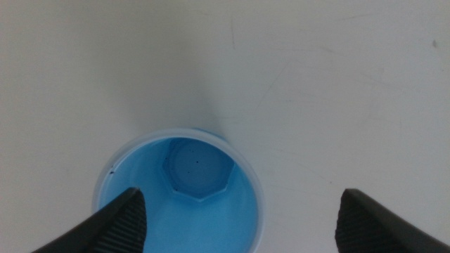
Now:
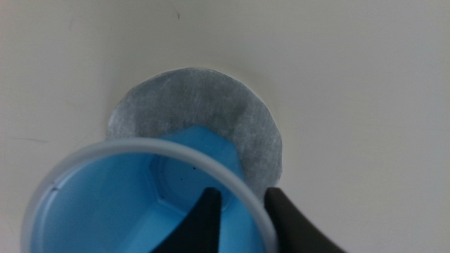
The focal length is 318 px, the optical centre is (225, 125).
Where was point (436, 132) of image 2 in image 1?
[50, 74]
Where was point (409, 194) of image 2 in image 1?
[54, 126]
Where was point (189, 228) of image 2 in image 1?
on the gripper
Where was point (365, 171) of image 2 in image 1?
[18, 115]
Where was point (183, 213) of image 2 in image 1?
on the gripper
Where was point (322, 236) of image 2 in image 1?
on the gripper
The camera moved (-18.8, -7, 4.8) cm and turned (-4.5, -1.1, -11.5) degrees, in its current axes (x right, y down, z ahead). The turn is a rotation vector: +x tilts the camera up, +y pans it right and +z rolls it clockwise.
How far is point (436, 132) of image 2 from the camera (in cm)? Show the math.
In image 1: (50, 74)
Lens distortion: small
With the camera's turn undone = (50, 74) rotated by (4.5, 1.1, 11.5) degrees = (71, 15)
Disparity in x = 71 - 436 = -365 px
Pixels from centre = 71 - 225 = -154 px
Depth = (focal length × move right - pixels from centre × move ahead) / disparity = (318 × (-18.8) - (-154) × 4.8) / (-365) = (-5978.4 - (-739.2)) / (-365) = -5239.2 / (-365) = 14.4 cm
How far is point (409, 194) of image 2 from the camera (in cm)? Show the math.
In image 1: (54, 126)
Lens distortion: small
With the camera's turn undone = (54, 126) rotated by (4.5, 1.1, 11.5) degrees = (66, 68)
Disparity in x = 66 - 409 = -343 px
Pixels from centre = 66 - 225 = -159 px
Depth = (focal length × move right - pixels from centre × move ahead) / disparity = (318 × (-18.8) - (-159) × 4.8) / (-343) = (-5978.4 - (-763.2)) / (-343) = -5215.2 / (-343) = 15.2 cm
